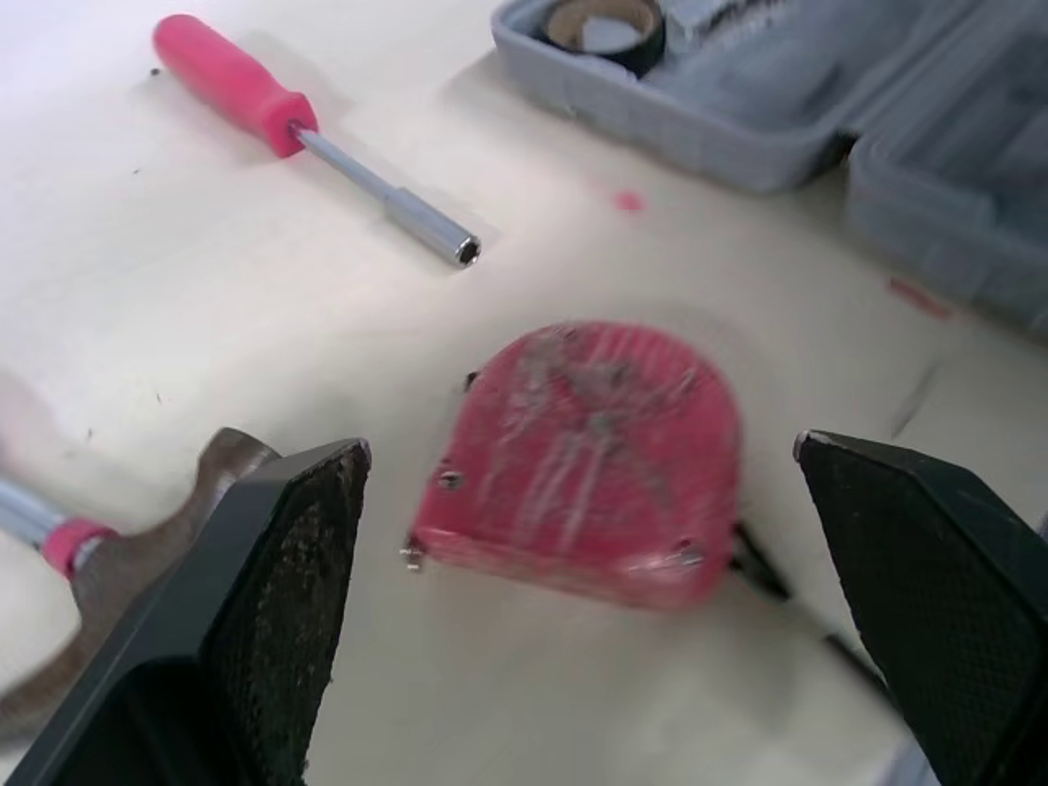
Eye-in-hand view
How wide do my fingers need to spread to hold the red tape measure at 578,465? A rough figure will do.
5 cm, roughly.

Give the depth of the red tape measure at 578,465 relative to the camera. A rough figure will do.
I'd say 11 cm.

